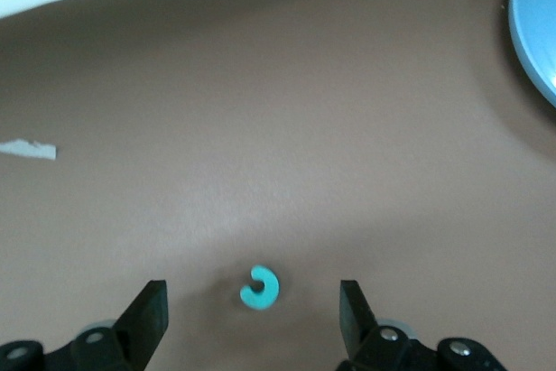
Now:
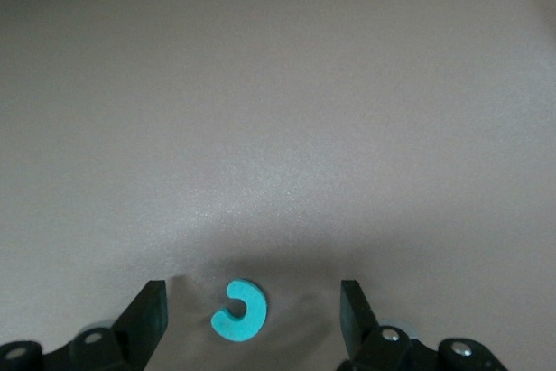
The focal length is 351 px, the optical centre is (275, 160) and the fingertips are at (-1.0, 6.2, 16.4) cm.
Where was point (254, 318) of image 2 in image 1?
[270, 293]
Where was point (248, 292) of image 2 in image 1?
[265, 274]
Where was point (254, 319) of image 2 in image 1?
[270, 294]
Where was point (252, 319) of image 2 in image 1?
[268, 293]
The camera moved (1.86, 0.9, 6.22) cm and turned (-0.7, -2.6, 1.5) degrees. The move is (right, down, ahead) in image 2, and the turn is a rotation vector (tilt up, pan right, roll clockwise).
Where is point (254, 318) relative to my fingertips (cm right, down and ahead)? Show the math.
Same point in image 1: (270, 293)
Lens distortion: small
With the camera's turn undone = (270, 293) rotated by (0.7, 2.6, -1.5) degrees = (289, 288)
Parallax in x = 289 - 254 = 35 px
Pixels from centre = 289 - 275 = 14 px
Depth = (focal length · move right - pixels from centre · move ahead) / parallax = (351 · 1.86 - 14 · 6.22) / 35 = (652.86 - 87.08) / 35 = 565.78 / 35 = 16.2 cm
Right of the camera = (x - centre x) · depth / focal length = (254 - 275) · 16.2 / 351 = -1.0 cm
Down from the camera = (y - centre y) · depth / focal length = (318 - 160) · 16.2 / 351 = 7.3 cm
From the fingertips = (right, down, depth) - fingertips = (-1.0, 7.3, 16.2) - (-1.0, 6.2, 16.4) = (0.0, 1.1, -0.2) cm
Is that point where the fingertips would close? maybe
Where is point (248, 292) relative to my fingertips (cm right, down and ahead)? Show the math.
Same point in image 1: (265, 274)
Lens distortion: small
With the camera's turn undone = (265, 274) rotated by (0.7, 2.6, -1.5) degrees = (284, 269)
Parallax in x = 284 - 248 = 36 px
Pixels from centre = 284 - 275 = 9 px
Depth = (focal length · move right - pixels from centre · move ahead) / parallax = (351 · 1.86 - 9 · 6.22) / 36 = (652.86 - 55.98) / 36 = 596.88 / 36 = 16.6 cm
Right of the camera = (x - centre x) · depth / focal length = (248 - 275) · 16.6 / 351 = -1.3 cm
Down from the camera = (y - centre y) · depth / focal length = (292 - 160) · 16.6 / 351 = 6.2 cm
From the fingertips = (right, down, depth) - fingertips = (-1.3, 6.2, 16.6) - (-1.0, 6.2, 16.4) = (-0.3, 0.0, 0.2) cm
Is that point where the fingertips would close? yes
